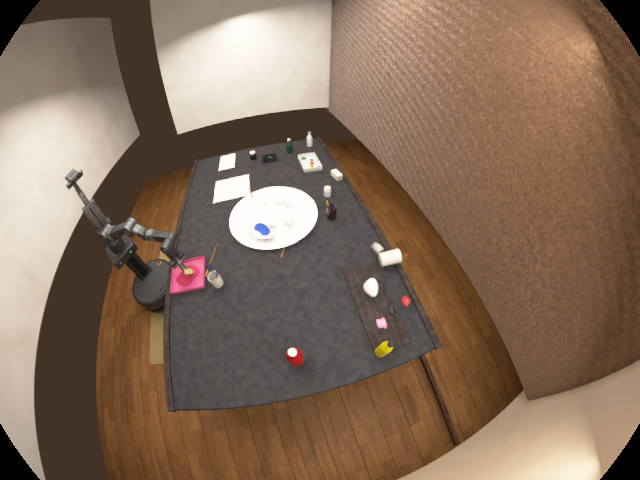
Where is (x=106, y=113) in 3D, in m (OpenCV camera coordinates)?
(-2.684, -1.590, 1.523)

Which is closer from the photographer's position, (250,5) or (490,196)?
(490,196)

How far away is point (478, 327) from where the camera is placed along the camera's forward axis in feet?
5.76

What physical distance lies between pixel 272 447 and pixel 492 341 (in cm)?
226.4

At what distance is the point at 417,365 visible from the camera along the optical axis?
1.59m

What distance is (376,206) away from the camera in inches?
112.05

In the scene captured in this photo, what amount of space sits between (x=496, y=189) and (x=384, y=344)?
0.89m

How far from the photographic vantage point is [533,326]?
624 millimetres

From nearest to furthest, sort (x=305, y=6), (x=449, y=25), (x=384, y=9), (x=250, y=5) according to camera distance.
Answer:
1. (x=449, y=25)
2. (x=384, y=9)
3. (x=250, y=5)
4. (x=305, y=6)

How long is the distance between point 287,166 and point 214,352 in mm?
1750

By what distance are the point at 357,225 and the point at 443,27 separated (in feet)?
4.73

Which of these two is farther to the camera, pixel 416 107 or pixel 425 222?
pixel 425 222

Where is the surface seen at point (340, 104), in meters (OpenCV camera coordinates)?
(0.241, -1.591, 2.270)

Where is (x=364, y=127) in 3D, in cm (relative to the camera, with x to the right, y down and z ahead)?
(42.3, -106.8, 189.8)

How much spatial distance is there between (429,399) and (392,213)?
219.0 centimetres

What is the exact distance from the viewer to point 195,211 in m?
1.69

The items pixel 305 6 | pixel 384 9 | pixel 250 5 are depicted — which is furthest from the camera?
pixel 305 6

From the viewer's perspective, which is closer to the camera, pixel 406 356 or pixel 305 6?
pixel 406 356

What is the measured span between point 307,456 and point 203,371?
109.6 cm

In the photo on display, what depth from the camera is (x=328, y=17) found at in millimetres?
1675

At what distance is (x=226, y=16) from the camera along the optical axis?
54.39 inches

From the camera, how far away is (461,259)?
3.644ft

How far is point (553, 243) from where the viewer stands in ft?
1.72
